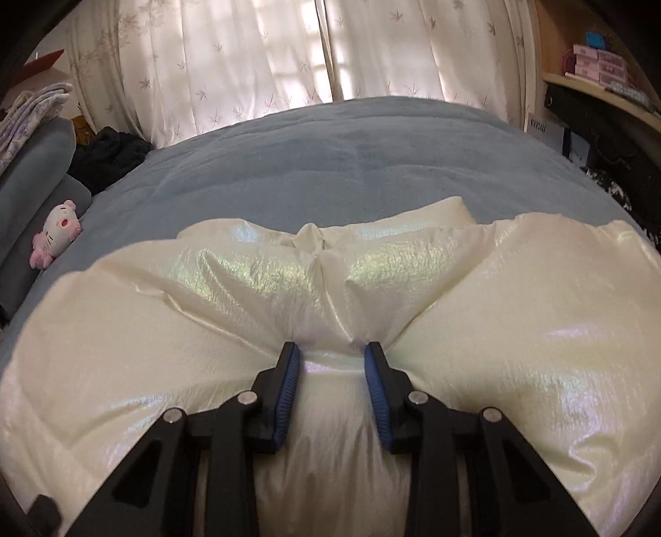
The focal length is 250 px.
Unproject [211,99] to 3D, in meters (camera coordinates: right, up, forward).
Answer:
(-0.536, 0.827, 0.812)

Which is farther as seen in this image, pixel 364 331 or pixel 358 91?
pixel 358 91

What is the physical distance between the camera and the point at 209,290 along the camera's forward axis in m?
0.12

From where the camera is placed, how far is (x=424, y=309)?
11.7 cm

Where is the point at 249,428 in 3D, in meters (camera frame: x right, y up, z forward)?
(-0.025, -0.043, 0.065)

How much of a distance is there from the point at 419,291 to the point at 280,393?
0.255 feet

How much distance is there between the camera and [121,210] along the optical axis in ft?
1.38

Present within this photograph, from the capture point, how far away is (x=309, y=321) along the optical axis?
0.378ft

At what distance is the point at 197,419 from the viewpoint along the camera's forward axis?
0.07 m

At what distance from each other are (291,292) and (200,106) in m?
1.23

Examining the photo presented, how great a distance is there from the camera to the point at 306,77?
792 millimetres

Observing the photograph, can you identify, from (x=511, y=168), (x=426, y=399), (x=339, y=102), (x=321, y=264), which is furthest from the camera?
(x=339, y=102)

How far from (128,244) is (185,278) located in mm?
299

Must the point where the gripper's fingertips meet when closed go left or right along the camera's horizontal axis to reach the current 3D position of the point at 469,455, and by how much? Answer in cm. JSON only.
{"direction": "right", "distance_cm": 4.2}

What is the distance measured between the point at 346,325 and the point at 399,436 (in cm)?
6.0

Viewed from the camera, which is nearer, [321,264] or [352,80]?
[321,264]

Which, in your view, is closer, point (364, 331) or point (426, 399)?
point (426, 399)

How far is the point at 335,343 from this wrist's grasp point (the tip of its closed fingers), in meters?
0.02

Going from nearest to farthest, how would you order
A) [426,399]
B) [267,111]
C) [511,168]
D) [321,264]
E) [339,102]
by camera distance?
[426,399], [321,264], [511,168], [339,102], [267,111]

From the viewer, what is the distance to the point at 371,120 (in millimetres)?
502

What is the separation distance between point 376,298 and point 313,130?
49.4 cm

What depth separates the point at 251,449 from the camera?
6.1cm

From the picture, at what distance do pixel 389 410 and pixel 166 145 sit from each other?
1.44m

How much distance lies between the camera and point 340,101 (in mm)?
788

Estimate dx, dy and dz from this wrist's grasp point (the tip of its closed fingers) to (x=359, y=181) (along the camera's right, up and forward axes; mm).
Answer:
(33, 163, 163)

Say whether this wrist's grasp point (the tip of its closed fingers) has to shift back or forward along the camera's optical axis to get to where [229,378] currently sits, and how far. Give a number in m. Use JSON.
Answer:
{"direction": "back", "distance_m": 0.024}

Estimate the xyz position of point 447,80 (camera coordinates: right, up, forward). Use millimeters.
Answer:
(483, 850, 716)
